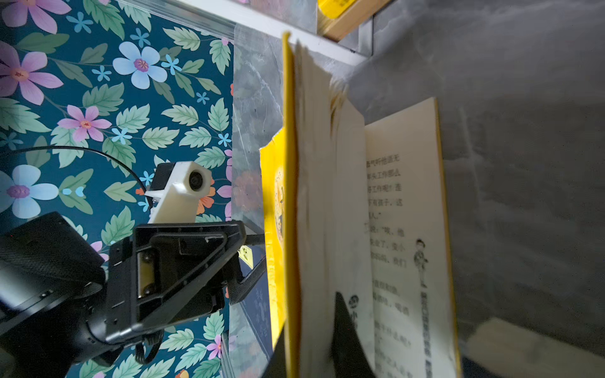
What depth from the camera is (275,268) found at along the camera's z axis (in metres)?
0.162

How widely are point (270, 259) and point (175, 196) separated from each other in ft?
0.376

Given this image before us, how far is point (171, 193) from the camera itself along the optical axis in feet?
0.669

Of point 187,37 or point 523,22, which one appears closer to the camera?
point 523,22

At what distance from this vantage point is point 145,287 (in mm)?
141

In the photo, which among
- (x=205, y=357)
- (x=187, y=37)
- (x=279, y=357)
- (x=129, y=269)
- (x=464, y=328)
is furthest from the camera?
(x=205, y=357)

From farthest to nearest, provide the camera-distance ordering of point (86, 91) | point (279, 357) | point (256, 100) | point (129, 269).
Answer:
point (86, 91) > point (256, 100) > point (129, 269) > point (279, 357)

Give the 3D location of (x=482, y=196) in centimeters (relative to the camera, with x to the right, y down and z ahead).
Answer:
(6.8, 0.6, 8.8)

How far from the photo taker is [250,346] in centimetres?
34.7

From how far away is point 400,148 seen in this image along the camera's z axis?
0.116 m

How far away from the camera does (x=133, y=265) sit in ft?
0.472

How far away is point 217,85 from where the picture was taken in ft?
1.760

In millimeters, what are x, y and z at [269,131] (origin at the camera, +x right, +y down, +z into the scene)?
(-64, -66, 290)

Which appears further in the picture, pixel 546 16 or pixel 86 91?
pixel 86 91

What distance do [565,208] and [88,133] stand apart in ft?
2.108

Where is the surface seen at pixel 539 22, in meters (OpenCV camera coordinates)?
(0.078, -0.053, 0.074)

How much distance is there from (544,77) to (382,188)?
0.074 meters

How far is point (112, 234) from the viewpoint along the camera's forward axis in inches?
17.53

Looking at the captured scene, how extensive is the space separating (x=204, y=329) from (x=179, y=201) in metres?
0.494

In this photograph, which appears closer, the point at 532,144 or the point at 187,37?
the point at 532,144

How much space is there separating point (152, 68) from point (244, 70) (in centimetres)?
24.0

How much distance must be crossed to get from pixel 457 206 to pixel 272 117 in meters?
0.240

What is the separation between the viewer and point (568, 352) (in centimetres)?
6.7
